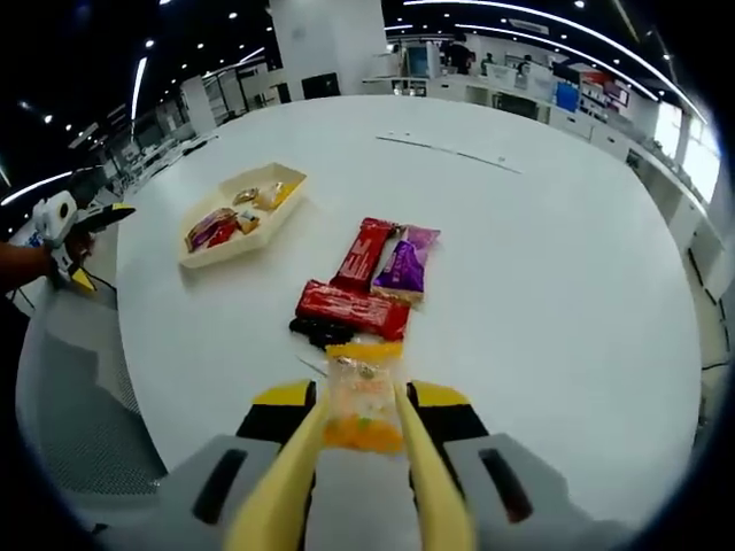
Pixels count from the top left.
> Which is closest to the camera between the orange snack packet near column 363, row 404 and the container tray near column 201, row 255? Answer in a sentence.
Of the orange snack packet near column 363, row 404 and the container tray near column 201, row 255, the camera is closer to the orange snack packet.
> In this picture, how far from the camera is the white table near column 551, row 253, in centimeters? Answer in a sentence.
Relative to the camera, the white table near column 551, row 253 sits at a depth of 20.1 cm.
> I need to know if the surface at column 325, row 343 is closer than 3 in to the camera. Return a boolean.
false
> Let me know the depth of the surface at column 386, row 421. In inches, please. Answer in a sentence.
The surface at column 386, row 421 appears at a camera distance of 5.1 in.
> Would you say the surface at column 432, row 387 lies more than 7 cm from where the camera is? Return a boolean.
true
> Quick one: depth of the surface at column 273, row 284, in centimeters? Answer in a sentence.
The z-distance from the camera to the surface at column 273, row 284 is 22.0 cm.
